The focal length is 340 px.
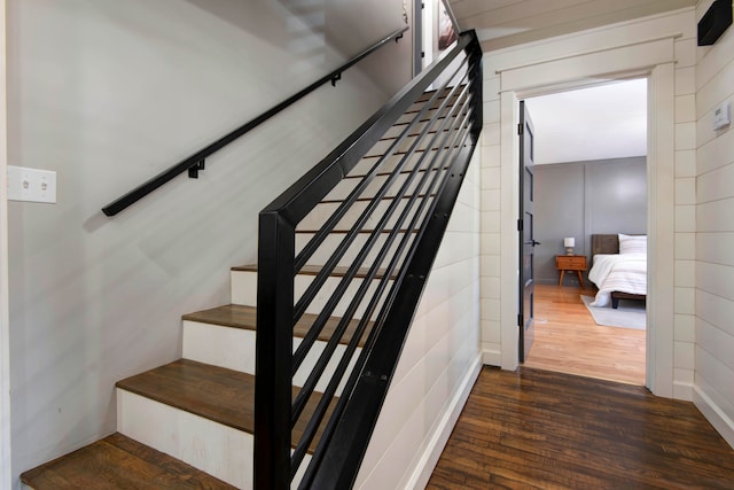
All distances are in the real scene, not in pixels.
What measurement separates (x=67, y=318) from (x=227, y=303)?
73cm

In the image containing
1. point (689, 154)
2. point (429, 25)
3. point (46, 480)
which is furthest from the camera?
point (429, 25)

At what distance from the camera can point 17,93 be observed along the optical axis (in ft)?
3.76

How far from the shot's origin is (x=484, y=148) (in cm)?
270

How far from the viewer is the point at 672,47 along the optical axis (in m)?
2.12

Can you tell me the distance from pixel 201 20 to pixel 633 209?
775cm

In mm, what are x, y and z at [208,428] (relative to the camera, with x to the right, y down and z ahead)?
(-532, 615, 1147)

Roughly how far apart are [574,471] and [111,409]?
1.97 metres

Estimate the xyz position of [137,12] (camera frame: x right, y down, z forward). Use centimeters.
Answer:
(-100, -101, 149)

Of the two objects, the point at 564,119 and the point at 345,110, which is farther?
the point at 564,119

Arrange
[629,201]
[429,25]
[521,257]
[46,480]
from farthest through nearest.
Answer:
[629,201] → [429,25] → [521,257] → [46,480]

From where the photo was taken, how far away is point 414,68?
429cm

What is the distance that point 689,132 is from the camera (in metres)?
2.09

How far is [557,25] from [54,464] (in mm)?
3459

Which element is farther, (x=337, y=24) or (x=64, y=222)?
(x=337, y=24)

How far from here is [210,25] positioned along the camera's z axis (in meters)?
1.81

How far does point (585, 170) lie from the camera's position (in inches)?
276

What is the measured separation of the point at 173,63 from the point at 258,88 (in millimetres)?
553

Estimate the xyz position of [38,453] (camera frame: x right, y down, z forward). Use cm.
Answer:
(-114, 72, 119)

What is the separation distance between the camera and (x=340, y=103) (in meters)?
2.99

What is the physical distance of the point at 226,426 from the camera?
1.11 m

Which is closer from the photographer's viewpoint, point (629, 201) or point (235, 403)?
point (235, 403)

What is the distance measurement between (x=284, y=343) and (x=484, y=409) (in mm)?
1813
